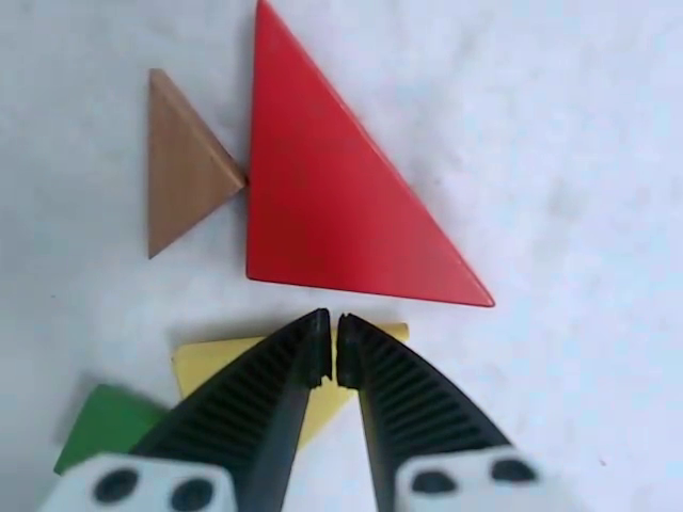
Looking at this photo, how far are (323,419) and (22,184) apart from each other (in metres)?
0.102

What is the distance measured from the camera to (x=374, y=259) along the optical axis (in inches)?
4.83

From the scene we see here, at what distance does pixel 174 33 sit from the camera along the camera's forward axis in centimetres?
11.3

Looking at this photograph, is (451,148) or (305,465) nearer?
(451,148)

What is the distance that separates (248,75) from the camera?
11.5 cm

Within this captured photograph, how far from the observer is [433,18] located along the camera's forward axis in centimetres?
10.9

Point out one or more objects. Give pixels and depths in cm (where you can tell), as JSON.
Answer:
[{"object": "red triangle", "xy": [331, 208], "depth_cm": 11.8}, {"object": "green square", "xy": [101, 421], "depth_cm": 14.1}, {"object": "brown triangle", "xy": [181, 165], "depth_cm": 11.5}, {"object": "yellow triangle", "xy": [219, 361]}]

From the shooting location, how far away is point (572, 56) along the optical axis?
110 mm

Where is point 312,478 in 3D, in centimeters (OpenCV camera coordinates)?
(-1.3, 7.2, 15.7)

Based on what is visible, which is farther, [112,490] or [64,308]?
[64,308]

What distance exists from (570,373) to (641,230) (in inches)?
1.74

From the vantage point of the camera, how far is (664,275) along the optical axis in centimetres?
12.6

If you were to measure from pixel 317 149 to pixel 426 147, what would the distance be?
0.027 m

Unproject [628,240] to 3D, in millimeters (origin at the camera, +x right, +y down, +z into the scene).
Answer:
(71, -4, 124)

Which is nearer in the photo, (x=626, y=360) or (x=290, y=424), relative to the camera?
(x=290, y=424)

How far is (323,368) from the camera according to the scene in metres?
0.119

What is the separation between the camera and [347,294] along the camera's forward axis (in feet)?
0.438

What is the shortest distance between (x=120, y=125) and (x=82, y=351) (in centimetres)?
6.9
